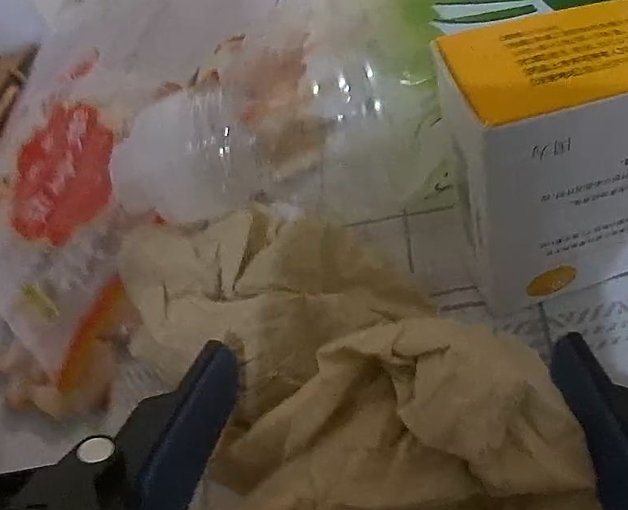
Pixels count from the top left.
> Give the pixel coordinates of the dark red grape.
No dark red grape in view
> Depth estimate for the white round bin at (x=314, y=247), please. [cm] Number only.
No white round bin visible
